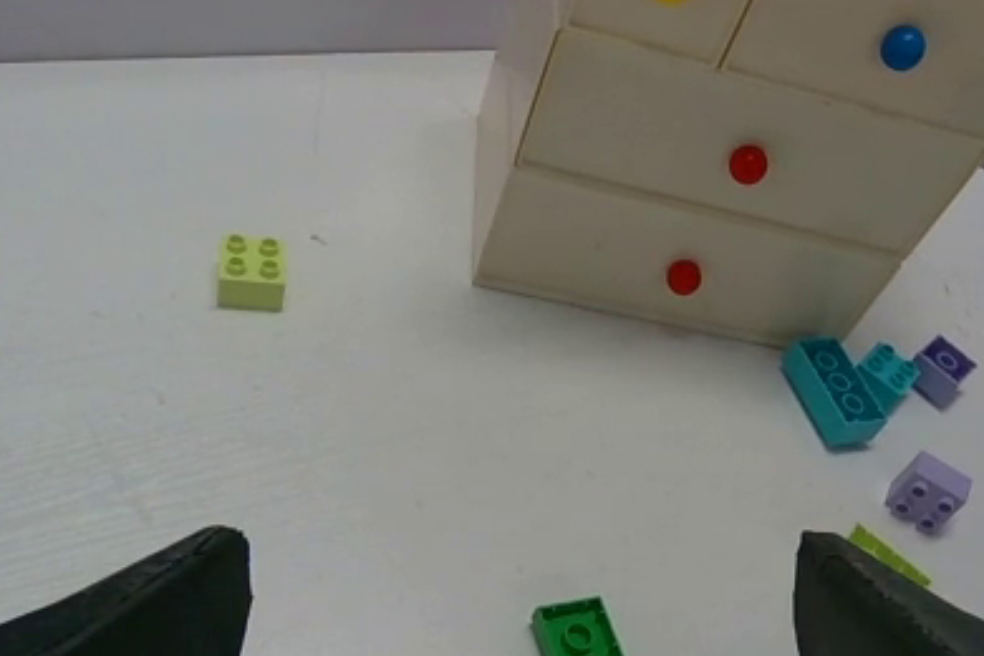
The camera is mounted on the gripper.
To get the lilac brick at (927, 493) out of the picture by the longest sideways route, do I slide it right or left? left
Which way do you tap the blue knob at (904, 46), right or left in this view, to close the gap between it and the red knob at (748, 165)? left
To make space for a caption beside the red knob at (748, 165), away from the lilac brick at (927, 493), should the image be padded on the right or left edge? left
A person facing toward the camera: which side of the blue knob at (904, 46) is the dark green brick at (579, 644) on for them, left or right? right
